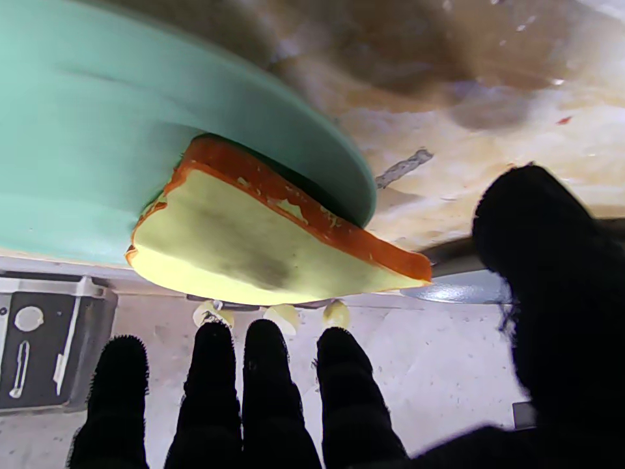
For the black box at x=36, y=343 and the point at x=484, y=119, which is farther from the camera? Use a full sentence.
In terms of distance to the camera, between the black box at x=36, y=343 and the point at x=484, y=119 the larger belongs to the black box at x=36, y=343.
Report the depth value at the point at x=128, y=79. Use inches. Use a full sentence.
The point at x=128, y=79 has a depth from the camera of 3.0 inches.
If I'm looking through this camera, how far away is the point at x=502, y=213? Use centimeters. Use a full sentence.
From the viewpoint of this photo, the point at x=502, y=213 is 7.5 centimeters away.
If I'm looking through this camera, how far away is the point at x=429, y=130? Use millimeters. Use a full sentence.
The point at x=429, y=130 has a depth from the camera of 114 millimeters.
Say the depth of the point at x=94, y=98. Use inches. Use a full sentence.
In camera coordinates, the point at x=94, y=98 has a depth of 3.2 inches.
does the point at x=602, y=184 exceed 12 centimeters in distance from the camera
Yes.
